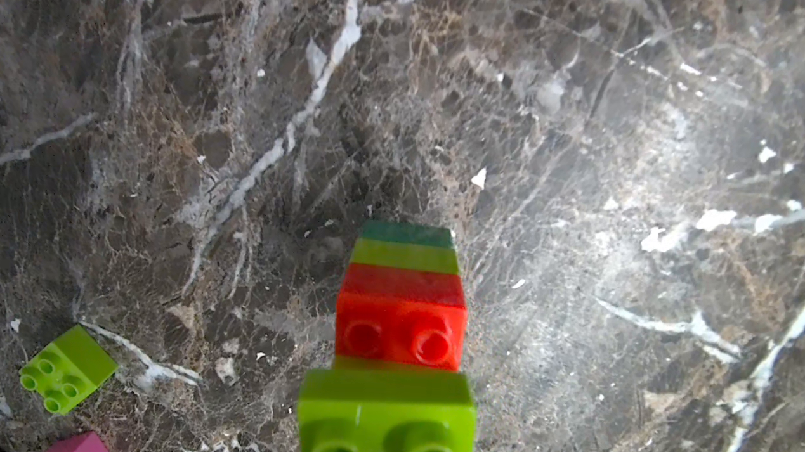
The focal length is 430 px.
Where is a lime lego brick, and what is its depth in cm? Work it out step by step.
Pixel: (70, 367)
Edges: (44, 347), (88, 395)
Span in pixels = √((88 − 44)² + (395 − 347)²) = 65 px
Actual span ≈ 3.2 cm
Depth = focal length × actual span / span in pixels = 430 × 3.2 / 65 = 21.2 cm
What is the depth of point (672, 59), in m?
0.163
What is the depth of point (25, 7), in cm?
18.2
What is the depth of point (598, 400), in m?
0.216
